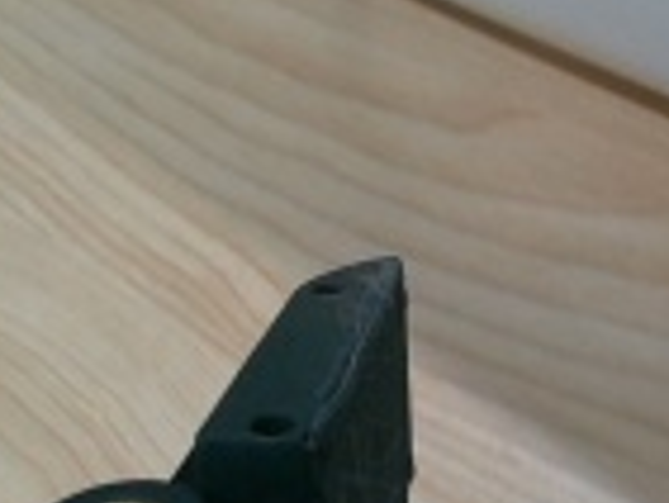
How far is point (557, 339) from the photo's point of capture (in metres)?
0.188

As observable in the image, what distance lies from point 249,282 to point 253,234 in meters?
0.013

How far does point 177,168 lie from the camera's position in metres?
0.254

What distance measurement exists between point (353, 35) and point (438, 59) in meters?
0.027

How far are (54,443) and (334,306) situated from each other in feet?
0.421

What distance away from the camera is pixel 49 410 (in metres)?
0.217

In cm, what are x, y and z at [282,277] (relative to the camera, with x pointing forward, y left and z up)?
(22.1, 1.0, -0.6)

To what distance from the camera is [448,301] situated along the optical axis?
0.664ft

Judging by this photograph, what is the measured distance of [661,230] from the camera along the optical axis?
197 millimetres

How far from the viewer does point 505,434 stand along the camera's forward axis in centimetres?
17.9

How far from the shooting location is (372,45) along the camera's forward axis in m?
0.263

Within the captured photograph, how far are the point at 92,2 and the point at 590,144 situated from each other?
0.161 m

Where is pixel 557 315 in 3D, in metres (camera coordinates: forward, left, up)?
(0.192, -0.042, -0.012)

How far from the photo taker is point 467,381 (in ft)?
0.619

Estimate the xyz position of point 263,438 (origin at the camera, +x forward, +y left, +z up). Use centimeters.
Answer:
(7.6, 0.5, -1.4)

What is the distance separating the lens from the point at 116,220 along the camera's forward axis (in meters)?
0.249

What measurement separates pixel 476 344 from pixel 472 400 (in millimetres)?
12
